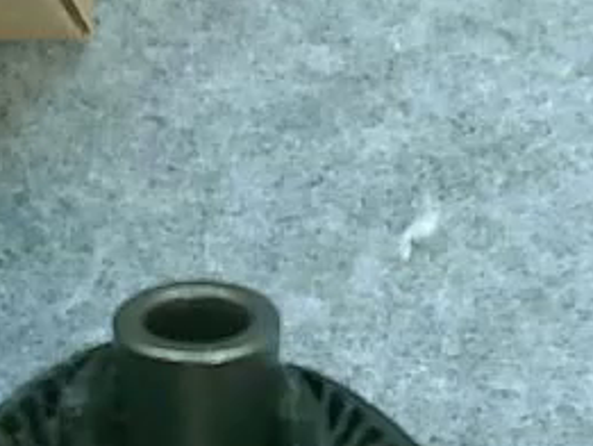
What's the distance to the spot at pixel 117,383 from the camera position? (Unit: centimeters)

11.5 cm

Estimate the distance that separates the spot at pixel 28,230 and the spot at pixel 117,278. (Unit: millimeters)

18 mm

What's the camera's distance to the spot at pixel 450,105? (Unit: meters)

0.182 m

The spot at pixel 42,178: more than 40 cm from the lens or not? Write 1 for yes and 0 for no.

0

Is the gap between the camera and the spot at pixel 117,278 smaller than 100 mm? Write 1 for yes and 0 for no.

0

